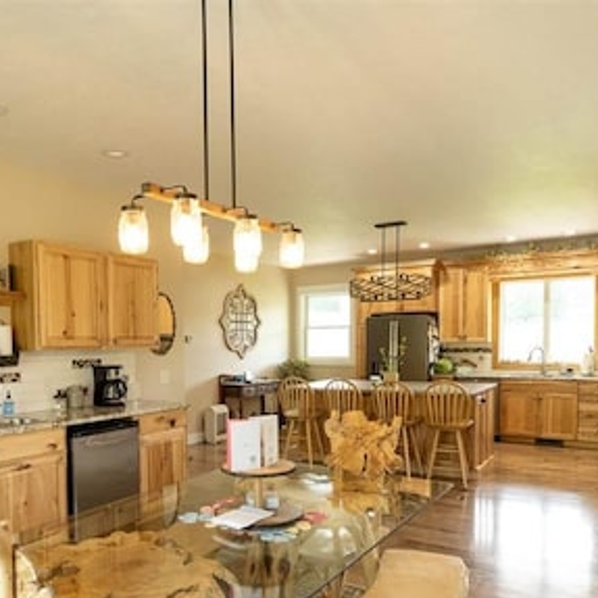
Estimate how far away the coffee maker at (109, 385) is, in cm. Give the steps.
Edges: (109, 364), (109, 406)
Physical size: about 32.8 cm
Apparent size = 406 - 364 = 42 px
Focal length: about 600 px
Distance = focal length * physical size / apparent size = 600 * 32.8 / 42 = 468.6 cm
